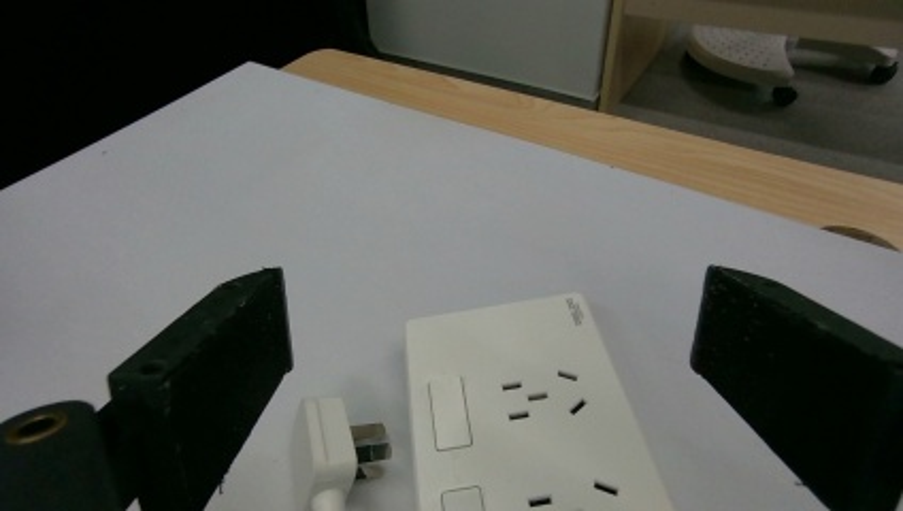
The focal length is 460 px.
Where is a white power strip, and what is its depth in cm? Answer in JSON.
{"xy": [529, 437], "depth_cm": 17.3}
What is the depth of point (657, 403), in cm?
20.2
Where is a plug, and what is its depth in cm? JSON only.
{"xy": [339, 450], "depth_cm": 16.7}
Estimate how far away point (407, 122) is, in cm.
38.2
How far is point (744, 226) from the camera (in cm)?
26.9
